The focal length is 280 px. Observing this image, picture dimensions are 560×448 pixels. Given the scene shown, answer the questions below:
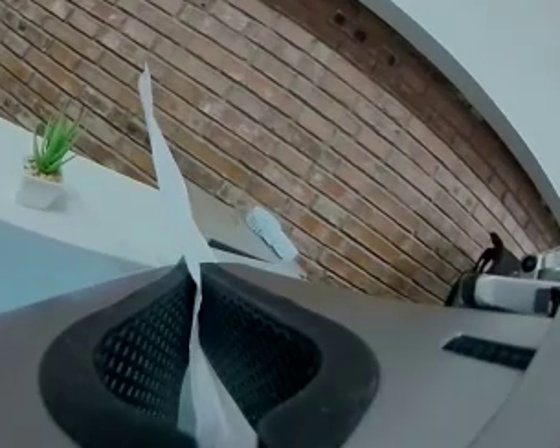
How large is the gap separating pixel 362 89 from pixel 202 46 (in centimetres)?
45.8

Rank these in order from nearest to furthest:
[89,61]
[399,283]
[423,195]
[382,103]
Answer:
[89,61]
[382,103]
[423,195]
[399,283]

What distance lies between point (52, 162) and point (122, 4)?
0.60 meters

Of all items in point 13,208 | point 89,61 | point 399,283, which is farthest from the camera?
point 399,283

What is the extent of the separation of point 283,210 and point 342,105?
331 millimetres

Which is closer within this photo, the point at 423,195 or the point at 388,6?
the point at 388,6

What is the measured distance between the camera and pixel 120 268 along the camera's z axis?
0.961 ft

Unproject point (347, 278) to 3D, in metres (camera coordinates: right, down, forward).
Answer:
(0.213, 0.172, 0.938)

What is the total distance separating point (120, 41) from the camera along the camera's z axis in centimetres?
53.1

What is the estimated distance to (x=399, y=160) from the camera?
83.1 centimetres

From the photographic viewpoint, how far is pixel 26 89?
0.51m

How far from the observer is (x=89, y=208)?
32.4cm

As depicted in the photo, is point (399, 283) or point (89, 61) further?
point (399, 283)

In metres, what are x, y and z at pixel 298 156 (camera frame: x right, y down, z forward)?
(0.054, -0.177, 0.758)

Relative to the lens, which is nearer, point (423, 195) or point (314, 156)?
point (314, 156)

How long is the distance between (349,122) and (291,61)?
9.20 inches

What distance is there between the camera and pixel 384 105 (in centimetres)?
76.1

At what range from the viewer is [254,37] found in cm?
61.4

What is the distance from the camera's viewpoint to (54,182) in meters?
0.24

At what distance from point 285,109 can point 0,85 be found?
0.88 meters

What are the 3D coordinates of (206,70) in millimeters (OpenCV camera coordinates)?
(-174, -389, 619)

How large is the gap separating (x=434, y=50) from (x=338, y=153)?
37.9 cm

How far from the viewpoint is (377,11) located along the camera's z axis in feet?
1.98
